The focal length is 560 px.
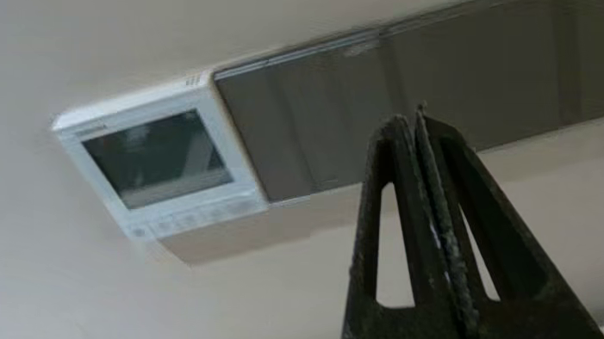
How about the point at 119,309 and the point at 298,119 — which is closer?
the point at 298,119

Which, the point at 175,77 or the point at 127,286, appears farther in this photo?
the point at 127,286

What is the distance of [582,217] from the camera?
341 mm

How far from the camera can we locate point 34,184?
1.050 ft

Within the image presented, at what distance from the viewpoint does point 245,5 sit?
0.256m

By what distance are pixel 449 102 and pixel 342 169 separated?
66mm

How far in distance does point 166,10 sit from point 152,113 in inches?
1.95

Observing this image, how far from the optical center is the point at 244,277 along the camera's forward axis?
1.214 ft

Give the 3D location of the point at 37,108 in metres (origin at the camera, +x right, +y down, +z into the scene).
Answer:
(-0.133, -0.031, 0.289)

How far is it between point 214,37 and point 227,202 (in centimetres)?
9.2

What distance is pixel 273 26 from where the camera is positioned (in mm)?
261

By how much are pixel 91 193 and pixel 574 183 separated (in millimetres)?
283

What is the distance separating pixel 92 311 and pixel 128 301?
0.090 ft

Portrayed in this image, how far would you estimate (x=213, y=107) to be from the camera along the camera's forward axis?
27.2cm

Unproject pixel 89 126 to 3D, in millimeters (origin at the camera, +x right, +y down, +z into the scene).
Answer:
(-103, -21, 279)

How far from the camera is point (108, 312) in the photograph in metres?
0.389

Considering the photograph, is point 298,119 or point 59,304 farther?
point 59,304

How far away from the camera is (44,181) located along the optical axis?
0.319 metres

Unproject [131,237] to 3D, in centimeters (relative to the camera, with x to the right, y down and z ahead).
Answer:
(-9.6, 3.9, 32.3)

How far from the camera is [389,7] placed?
0.839 ft

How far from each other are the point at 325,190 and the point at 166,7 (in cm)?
12.4
